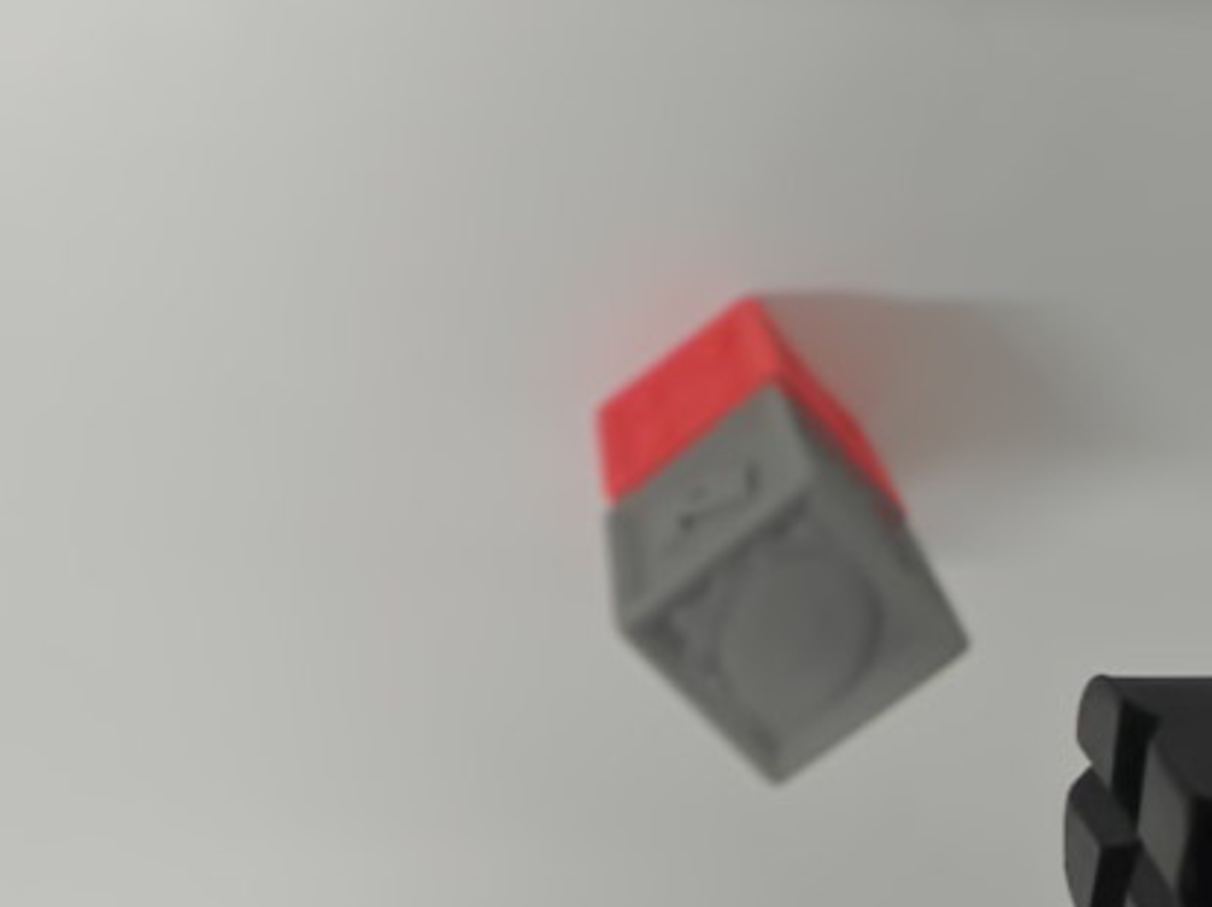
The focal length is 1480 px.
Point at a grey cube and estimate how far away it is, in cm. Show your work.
Location: (776, 588)
Opposite edges: (675, 461), (875, 714)
Apparent size = sqrt((875 - 675)^2 + (714 - 461)^2) = 323 px
Physical size ≈ 7.3 cm
Depth = focal length * physical size / apparent size = 1480 * 7.3 / 323 = 33.4 cm
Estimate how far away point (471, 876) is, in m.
0.47
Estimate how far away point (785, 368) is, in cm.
36.6
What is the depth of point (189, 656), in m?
0.44
